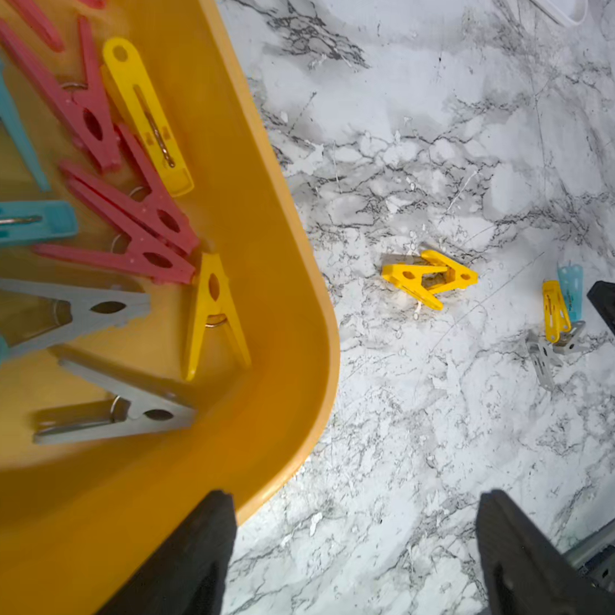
Determine the displacement, expressed in the gripper frame, that brings the fingertips to the yellow clothespin at [137, 103].
Options: 0.081 m left, then 0.086 m up, then 0.097 m forward | 0.081 m right, then 0.086 m down, then 0.097 m forward | 0.081 m right, then 0.086 m up, then 0.097 m forward | 0.081 m left, then 0.086 m down, then 0.097 m forward
Answer: 0.081 m left, then 0.086 m up, then 0.097 m forward
